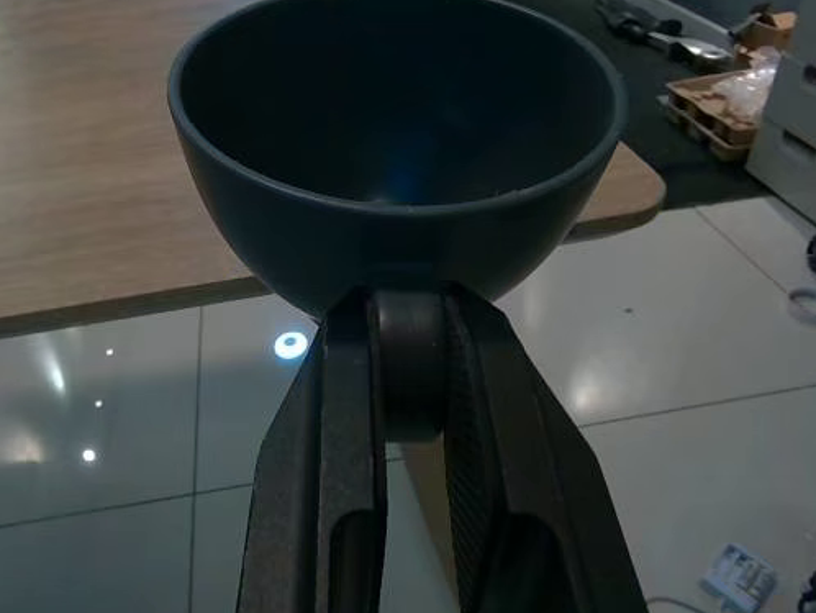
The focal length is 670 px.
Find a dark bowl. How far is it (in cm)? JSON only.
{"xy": [395, 136], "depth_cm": 17.4}
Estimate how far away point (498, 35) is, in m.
0.15
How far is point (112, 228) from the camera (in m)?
0.30
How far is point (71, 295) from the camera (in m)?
0.26
